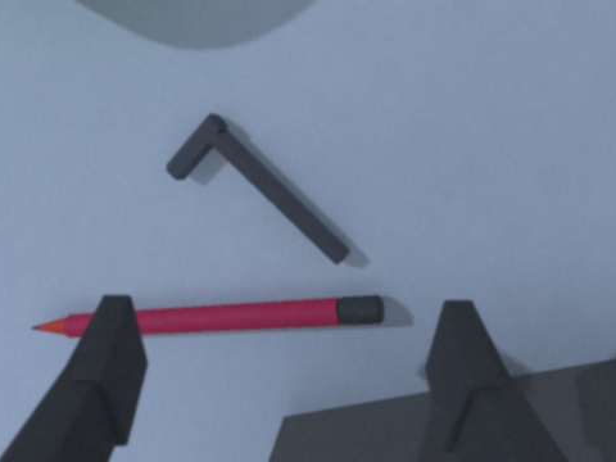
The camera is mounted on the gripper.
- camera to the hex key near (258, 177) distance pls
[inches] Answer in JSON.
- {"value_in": 5.7}
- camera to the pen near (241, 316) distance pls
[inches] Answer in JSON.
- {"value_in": 6.4}
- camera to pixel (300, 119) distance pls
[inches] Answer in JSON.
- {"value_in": 5.6}
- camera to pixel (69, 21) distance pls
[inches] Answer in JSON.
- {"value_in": 5.6}
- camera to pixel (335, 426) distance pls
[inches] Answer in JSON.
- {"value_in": 6.7}
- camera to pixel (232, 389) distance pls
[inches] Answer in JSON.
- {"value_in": 7.4}
